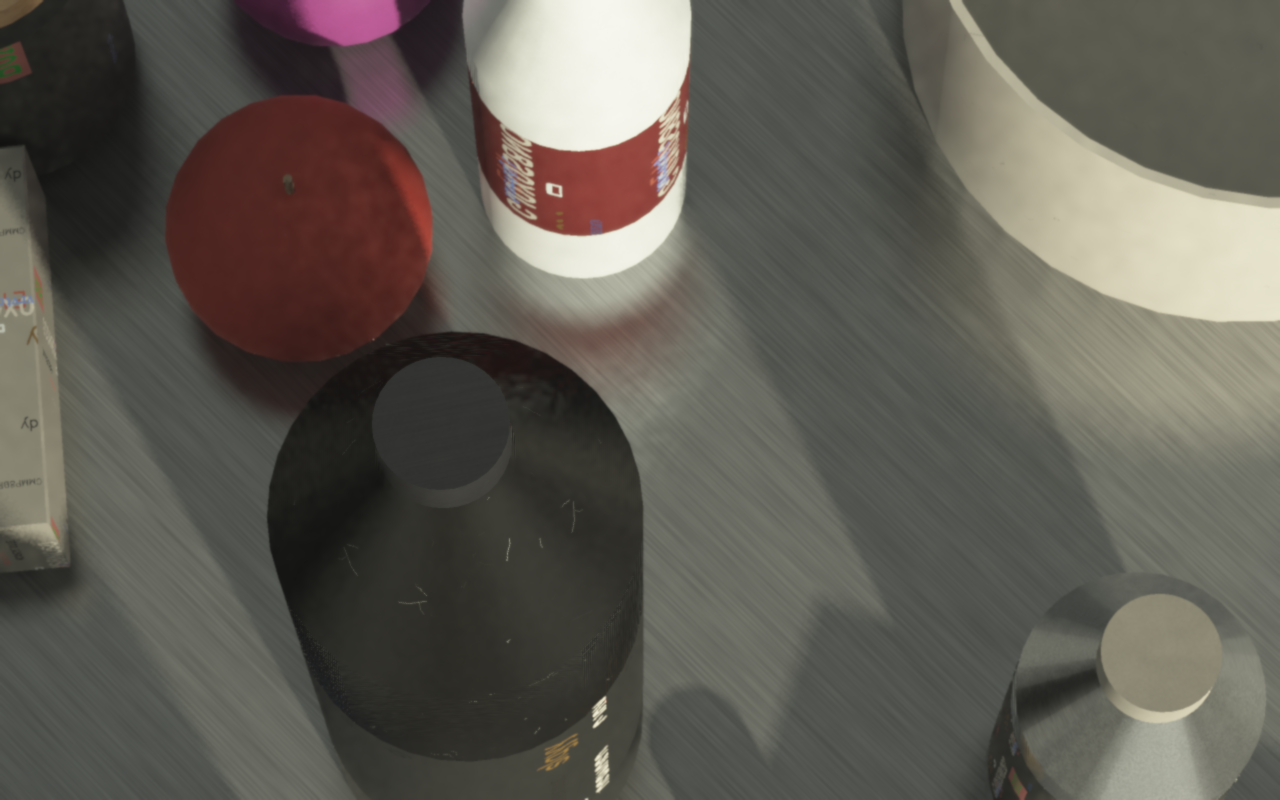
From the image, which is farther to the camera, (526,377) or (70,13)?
(70,13)

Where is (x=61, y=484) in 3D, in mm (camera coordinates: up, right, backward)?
(-24, -164, -1304)

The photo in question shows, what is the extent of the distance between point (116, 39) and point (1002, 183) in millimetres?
254

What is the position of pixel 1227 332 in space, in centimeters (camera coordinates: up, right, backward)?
(2.0, 17.0, -132.7)

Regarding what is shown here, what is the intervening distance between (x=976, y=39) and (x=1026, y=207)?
8.6 centimetres

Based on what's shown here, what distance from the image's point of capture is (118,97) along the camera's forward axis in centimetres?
132.9

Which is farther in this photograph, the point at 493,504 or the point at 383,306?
the point at 383,306

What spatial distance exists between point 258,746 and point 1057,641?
24.8 cm

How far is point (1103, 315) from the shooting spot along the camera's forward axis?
4.360ft

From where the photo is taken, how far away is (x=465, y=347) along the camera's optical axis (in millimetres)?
1068

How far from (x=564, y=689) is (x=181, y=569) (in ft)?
0.801

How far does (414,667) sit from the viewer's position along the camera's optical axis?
1056 mm

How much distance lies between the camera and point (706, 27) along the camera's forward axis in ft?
4.438

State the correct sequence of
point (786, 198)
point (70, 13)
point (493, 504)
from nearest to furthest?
point (493, 504) → point (70, 13) → point (786, 198)

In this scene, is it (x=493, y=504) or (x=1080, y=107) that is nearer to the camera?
(x=493, y=504)

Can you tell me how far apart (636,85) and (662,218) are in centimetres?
12.3

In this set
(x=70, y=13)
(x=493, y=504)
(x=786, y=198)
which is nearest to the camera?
(x=493, y=504)

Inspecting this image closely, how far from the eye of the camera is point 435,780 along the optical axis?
3.823 ft

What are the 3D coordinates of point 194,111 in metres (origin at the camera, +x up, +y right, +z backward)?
(0.084, -0.130, -1.346)

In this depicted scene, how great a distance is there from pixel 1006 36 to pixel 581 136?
0.188 m

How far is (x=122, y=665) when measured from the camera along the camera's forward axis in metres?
1.301

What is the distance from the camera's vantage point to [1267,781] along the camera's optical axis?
129.2 centimetres

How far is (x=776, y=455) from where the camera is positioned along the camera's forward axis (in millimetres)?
1318
